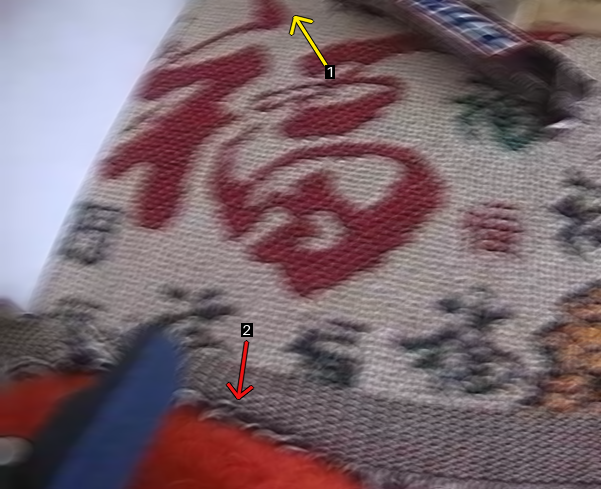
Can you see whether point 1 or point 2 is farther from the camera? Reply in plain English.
That would be point 1.
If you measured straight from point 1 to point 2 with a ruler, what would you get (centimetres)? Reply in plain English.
Looks like 15.3 centimeters.
